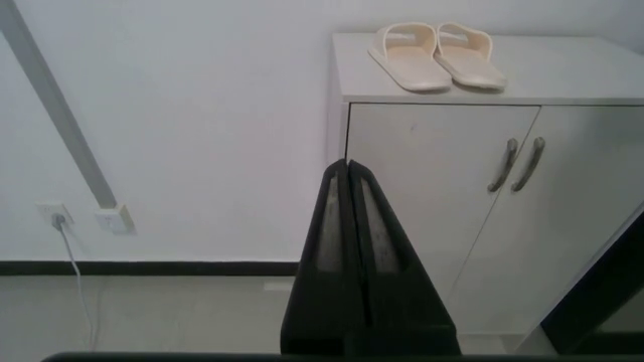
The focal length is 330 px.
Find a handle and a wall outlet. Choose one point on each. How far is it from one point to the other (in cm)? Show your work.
Handle: at (513, 145), depth ~ 37.7 cm
Wall outlet: at (113, 217), depth ~ 71.7 cm
Gap in the image plane ~ 68.7 cm
Depth gap = 71.7 - 37.7 = 34.0 cm
Straight-line distance = sqrt(gap in the image plane**2 + depth gap**2) = sqrt(68.7**2 + 34.0**2) = 76.7 cm
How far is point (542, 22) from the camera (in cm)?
54.0
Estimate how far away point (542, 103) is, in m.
0.35
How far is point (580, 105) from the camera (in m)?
0.36
